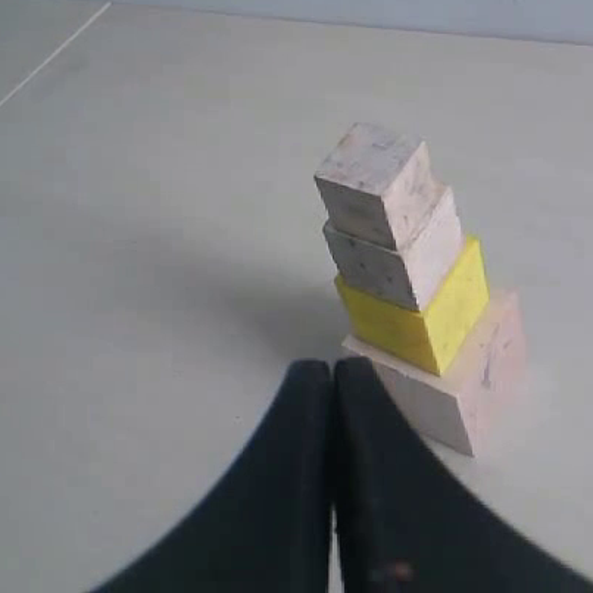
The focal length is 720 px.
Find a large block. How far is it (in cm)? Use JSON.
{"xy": [405, 277], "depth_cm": 35.2}
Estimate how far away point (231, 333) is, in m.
0.582
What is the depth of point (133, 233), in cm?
69.6
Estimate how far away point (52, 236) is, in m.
0.727
